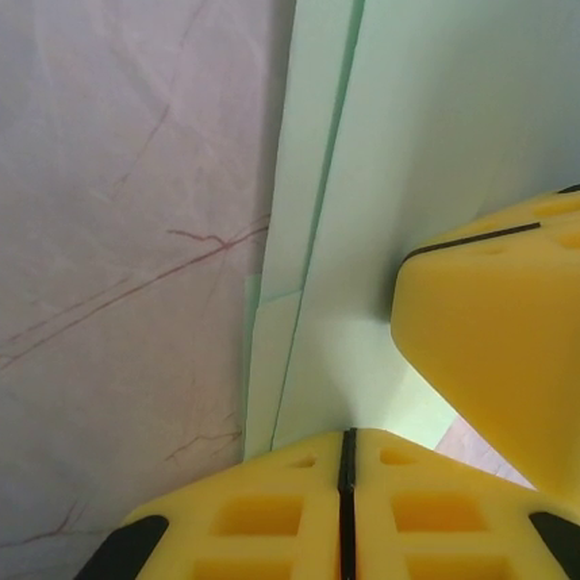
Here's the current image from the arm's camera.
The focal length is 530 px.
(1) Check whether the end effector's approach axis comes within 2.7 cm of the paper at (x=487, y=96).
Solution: No.
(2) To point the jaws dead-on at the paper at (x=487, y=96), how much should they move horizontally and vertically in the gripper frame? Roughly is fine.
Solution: Right: 0.02 m, up: 0.06 m.
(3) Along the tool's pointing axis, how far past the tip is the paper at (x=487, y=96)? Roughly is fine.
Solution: 0.02 m.
